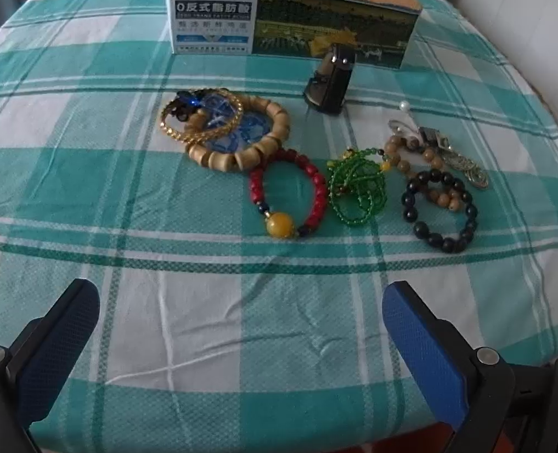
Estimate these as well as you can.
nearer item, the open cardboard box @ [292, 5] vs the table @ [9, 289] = table
